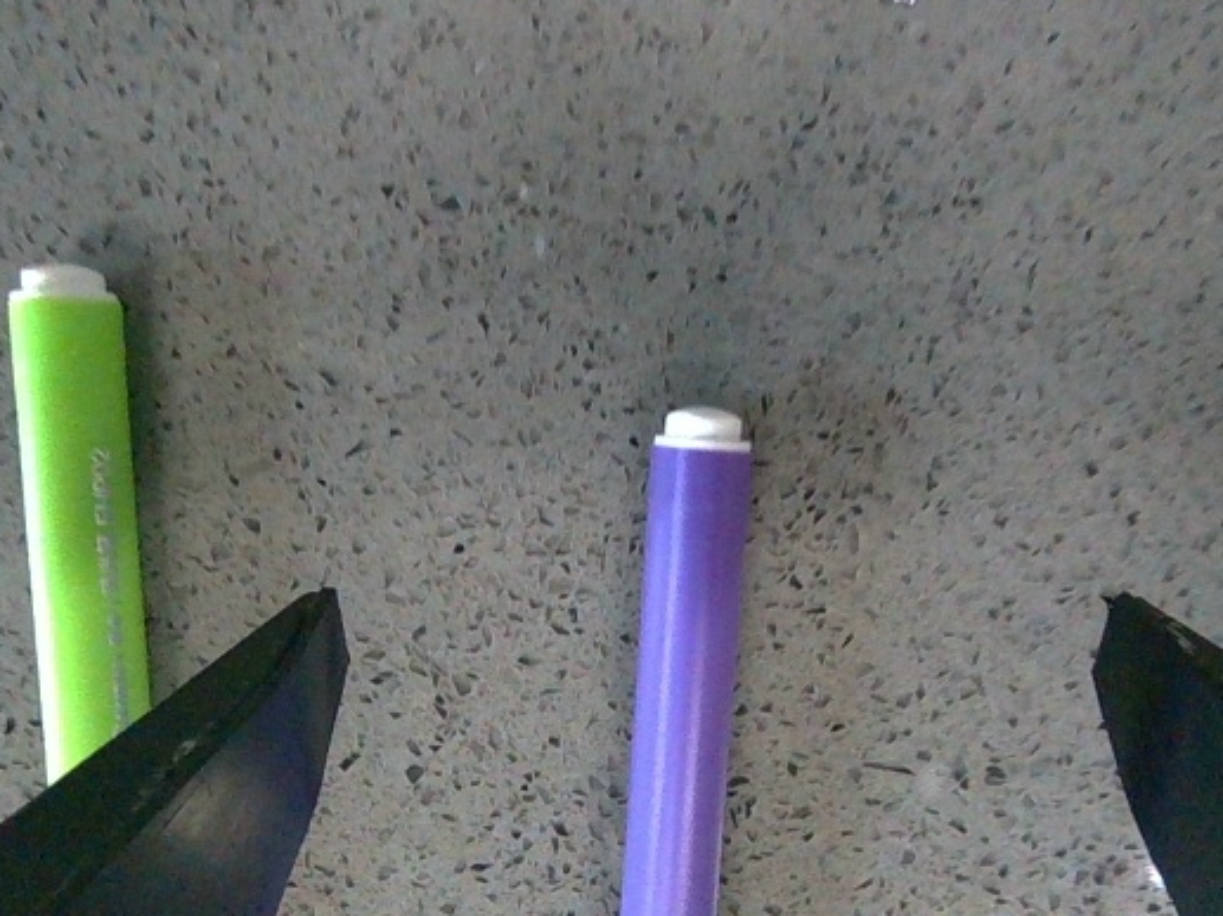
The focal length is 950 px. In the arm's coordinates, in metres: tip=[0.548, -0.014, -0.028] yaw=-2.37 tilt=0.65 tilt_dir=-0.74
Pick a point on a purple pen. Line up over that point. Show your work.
Purple pen: at (703, 460)
Where the gripper would land: (693, 609)
Gap right in the image ≈ 0.000 m
Gap up in the image ≈ 0.022 m
Image right, in the arm's axes = (cos(yaw), sin(yaw)) = (cos(-2.37), sin(-2.37)) = (-0.717, -0.697)
Image up, in the arm's axes = (-sin(yaw), cos(yaw)) = (0.697, -0.717)
Move = gap right × image right + gap up × image up = 0.000 × (-0.717, -0.697) + 0.022 × (0.697, -0.717) = (0.015, -0.016) m
Goal = tip + move = (0.548, -0.014) + (0.015, -0.016) = (0.563, -0.030) m
Distance to move = √(0.015² + (-0.016)²) = 0.022 m
Lined up to begin with (within 0.02 m)? 0.022 ≥ 0.02, so no
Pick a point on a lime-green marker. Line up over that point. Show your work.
Lime-green marker: at (67, 318)
Where the gripper would land: (693, 609)
Gap right in the image ≈ -0.096 m
Gap up in the image ≈ 0.042 m
Image right, in the arm's axes = (cos(yaw), sin(yaw)) = (cos(-2.37), sin(-2.37)) = (-0.717, -0.697)
Image up, in the arm's axes = (-sin(yaw), cos(yaw)) = (0.697, -0.717)
Move = gap right × image right + gap up × image up = -0.096 × (-0.717, -0.697) + 0.042 × (0.697, -0.717) = (0.098, 0.037) m
Goal = tip + move = (0.548, -0.014) + (0.098, 0.037) = (0.646, 0.023) m
Distance to move = √(0.098² + 0.037²) = 0.105 m
Lined up to begin with (within 0.02 m)? 0.105 ≥ 0.02, so no
